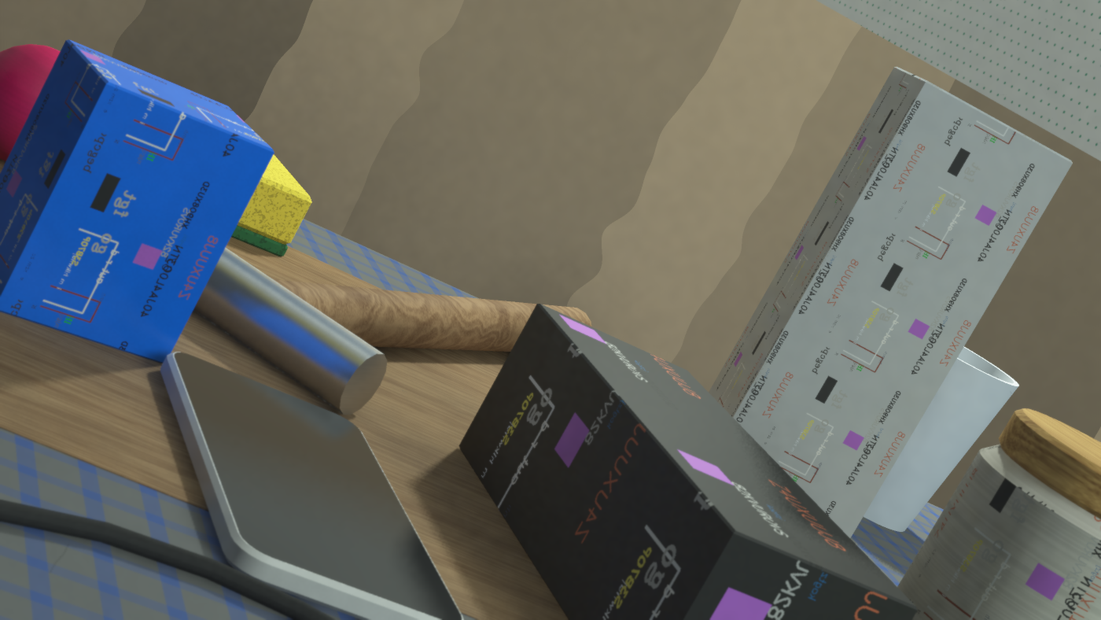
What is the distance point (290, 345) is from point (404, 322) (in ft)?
0.38

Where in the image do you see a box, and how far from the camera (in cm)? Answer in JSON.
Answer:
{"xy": [120, 202], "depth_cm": 67.1}

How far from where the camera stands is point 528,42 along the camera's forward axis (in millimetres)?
1310

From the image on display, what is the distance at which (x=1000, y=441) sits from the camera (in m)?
0.71

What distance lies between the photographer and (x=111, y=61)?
2.257 ft

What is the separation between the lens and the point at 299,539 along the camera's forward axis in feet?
1.93

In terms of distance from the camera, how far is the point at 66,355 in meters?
0.66

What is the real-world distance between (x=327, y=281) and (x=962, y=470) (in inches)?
27.76

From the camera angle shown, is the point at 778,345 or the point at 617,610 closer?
the point at 617,610

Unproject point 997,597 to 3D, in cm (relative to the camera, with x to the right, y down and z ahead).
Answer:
(14.8, 9.5, 67.8)

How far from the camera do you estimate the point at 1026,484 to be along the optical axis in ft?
2.24

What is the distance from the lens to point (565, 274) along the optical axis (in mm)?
1371

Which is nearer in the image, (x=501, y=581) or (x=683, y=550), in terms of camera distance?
(x=683, y=550)

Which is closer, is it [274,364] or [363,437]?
[363,437]

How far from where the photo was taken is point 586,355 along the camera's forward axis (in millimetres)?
740

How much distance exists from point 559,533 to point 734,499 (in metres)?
0.08

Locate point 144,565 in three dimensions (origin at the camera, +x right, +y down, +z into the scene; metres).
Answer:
(-0.107, 0.067, 0.537)

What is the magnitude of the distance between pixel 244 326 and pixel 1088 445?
1.017 ft
